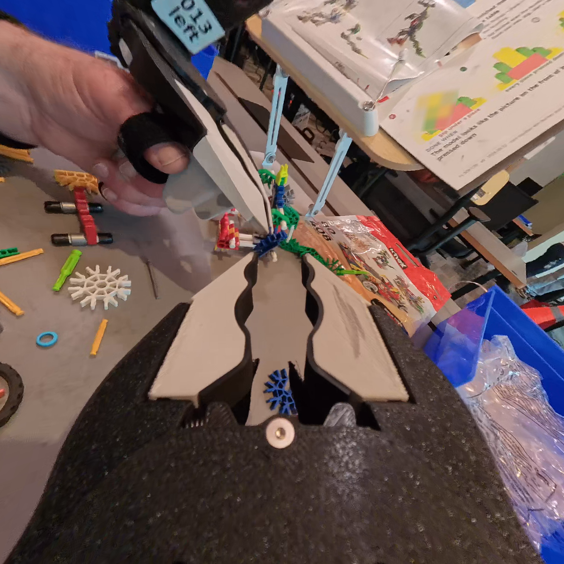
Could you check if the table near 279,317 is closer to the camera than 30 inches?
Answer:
yes
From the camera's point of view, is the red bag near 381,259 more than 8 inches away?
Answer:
yes
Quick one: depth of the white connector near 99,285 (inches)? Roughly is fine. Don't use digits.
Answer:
seven inches
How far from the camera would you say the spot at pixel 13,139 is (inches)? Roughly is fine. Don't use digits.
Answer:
seven inches
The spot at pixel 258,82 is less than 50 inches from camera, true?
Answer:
no
